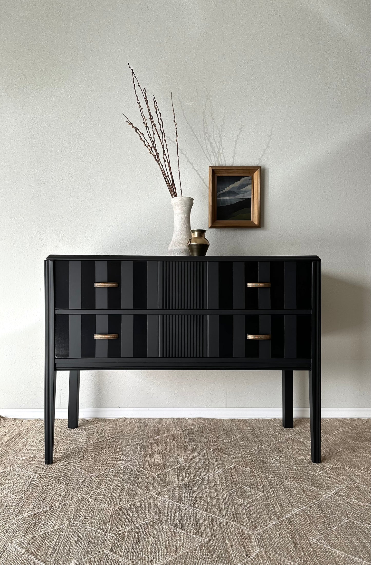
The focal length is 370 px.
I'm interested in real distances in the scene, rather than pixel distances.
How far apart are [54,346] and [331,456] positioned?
49.7 inches

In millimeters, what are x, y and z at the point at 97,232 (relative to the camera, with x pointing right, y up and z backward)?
(-475, 270, -2020)

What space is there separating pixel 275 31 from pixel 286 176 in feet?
2.52

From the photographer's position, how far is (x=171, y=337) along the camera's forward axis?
157 centimetres

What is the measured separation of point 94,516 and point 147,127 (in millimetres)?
1780

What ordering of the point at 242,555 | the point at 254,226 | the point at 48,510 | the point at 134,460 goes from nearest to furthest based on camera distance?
the point at 242,555 → the point at 48,510 → the point at 134,460 → the point at 254,226

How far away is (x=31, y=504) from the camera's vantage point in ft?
4.07

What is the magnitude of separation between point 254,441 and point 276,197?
1247mm

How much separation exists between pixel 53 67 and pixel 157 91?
574 millimetres

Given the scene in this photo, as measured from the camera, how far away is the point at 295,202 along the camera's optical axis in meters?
2.03

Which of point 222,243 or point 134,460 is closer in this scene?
point 134,460

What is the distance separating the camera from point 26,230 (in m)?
2.02

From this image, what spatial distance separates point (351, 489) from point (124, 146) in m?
1.87

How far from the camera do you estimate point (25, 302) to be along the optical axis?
203 cm

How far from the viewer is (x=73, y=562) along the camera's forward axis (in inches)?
38.5

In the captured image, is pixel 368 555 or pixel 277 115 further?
pixel 277 115

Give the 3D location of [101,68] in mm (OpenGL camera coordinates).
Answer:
(-451, 1151, -2008)

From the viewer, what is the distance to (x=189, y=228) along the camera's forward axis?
1811 millimetres

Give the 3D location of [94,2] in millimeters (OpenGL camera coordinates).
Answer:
(-489, 1498, -1998)

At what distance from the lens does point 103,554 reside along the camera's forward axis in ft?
3.30

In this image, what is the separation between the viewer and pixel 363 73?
1998mm

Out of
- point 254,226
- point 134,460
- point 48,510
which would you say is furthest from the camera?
point 254,226

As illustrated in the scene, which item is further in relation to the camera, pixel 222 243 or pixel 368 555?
pixel 222 243
